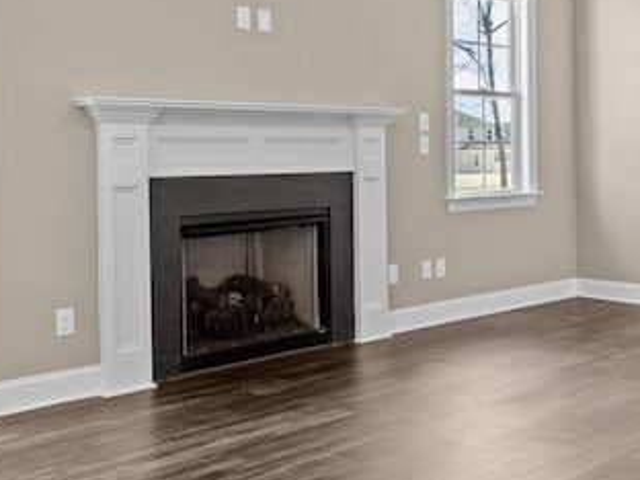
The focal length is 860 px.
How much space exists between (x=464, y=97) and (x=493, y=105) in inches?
14.1

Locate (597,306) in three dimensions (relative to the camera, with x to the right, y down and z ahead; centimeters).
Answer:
(199, 47, 641)

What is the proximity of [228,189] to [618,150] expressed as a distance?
3.44 m

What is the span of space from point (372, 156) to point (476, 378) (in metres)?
1.52

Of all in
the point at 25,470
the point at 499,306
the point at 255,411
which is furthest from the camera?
the point at 499,306

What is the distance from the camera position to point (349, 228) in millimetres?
5140

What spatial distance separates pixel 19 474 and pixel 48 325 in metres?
1.04

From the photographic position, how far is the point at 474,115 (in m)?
6.14

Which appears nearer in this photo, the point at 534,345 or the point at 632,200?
the point at 534,345

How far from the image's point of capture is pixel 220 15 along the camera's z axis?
14.8ft

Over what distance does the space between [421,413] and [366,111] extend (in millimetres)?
1988

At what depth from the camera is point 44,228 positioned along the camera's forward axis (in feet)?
12.8

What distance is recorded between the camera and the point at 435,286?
5802 mm

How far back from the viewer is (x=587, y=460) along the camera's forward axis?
3.16 meters

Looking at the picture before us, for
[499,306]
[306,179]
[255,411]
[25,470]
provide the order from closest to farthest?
1. [25,470]
2. [255,411]
3. [306,179]
4. [499,306]

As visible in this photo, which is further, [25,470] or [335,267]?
[335,267]

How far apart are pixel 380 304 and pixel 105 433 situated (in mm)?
2222

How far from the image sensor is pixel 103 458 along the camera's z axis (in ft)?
10.5

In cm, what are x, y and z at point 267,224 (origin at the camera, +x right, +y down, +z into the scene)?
(-29, -9, 479)

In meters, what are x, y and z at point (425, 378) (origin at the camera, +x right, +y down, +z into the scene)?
(0.51, 0.67, 4.35)

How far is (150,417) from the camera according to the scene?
3709 mm

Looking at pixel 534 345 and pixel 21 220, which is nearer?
pixel 21 220

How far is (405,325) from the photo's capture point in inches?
219
